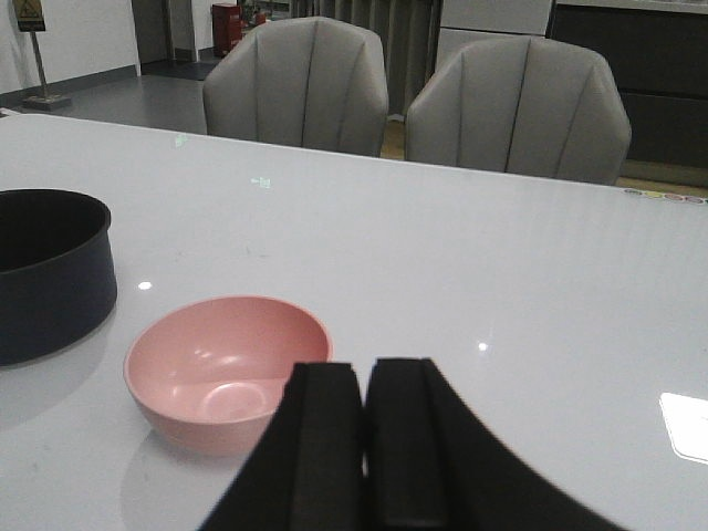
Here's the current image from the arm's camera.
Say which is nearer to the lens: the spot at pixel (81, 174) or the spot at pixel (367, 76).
the spot at pixel (81, 174)
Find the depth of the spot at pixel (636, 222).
about 29.2 inches
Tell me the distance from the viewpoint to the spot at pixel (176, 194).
about 29.9 inches
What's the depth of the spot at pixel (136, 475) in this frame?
about 13.7 inches
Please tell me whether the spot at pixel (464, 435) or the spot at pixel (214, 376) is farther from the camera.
the spot at pixel (214, 376)
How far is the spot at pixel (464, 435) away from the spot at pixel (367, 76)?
about 51.2 inches
